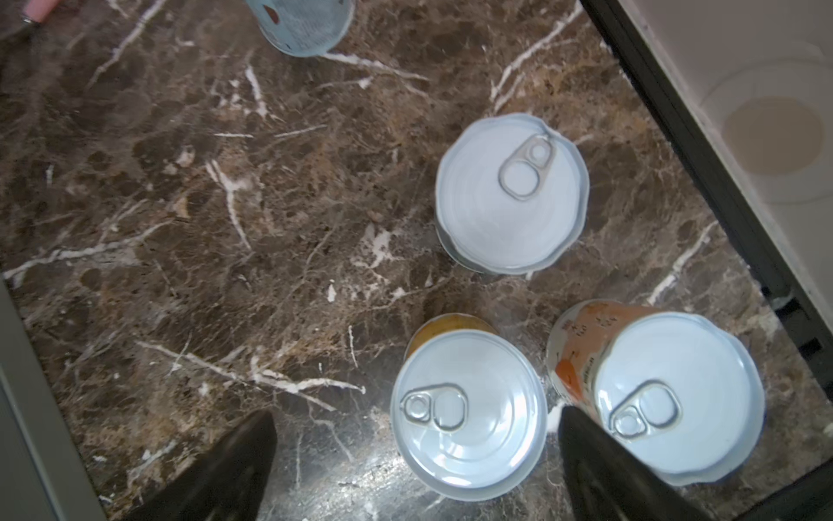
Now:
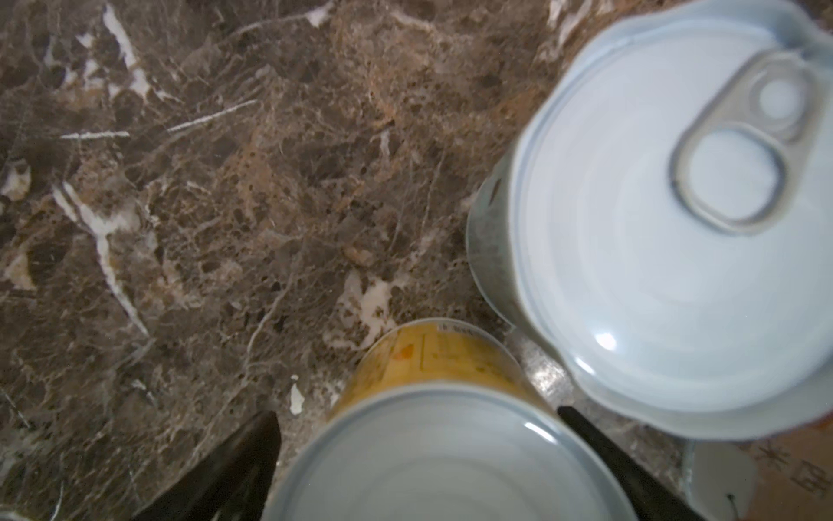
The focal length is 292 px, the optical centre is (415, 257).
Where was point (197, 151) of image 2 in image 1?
[290, 149]
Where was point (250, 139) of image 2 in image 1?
[320, 145]
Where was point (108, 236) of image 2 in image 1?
[234, 191]
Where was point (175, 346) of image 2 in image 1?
[265, 257]
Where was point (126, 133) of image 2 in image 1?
[251, 135]
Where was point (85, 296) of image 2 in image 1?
[217, 224]
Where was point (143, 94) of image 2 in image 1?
[263, 115]
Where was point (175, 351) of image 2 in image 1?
[265, 259]
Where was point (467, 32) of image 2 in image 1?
[445, 99]
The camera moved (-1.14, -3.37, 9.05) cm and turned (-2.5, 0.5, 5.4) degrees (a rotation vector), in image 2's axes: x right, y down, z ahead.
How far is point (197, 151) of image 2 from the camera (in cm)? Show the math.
Same point in image 1: (290, 149)
Lens distortion: small
Without the rotation = (290, 149) rotated by (2.5, -0.5, -5.4) degrees = (274, 147)
Disparity in x = 274 - 197 = 77 px
Pixels from centre = 274 - 415 = -141 px
Depth = (focal length * move right - pixels from centre * move ahead) / disparity = (292 * (-1.14) - (-141) * 9.05) / 77 = (-332.88 - (-1276.05)) / 77 = 943.17 / 77 = 12.2 cm
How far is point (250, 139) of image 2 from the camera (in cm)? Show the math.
Same point in image 1: (320, 145)
Lens distortion: small
Without the rotation = (320, 145) rotated by (2.5, -0.5, -5.4) degrees = (305, 140)
Disparity in x = 305 - 250 = 55 px
Pixels from centre = 305 - 415 = -110 px
Depth = (focal length * move right - pixels from centre * move ahead) / disparity = (292 * (-1.14) - (-110) * 9.05) / 55 = (-332.88 - (-995.5)) / 55 = 662.62 / 55 = 12.0 cm
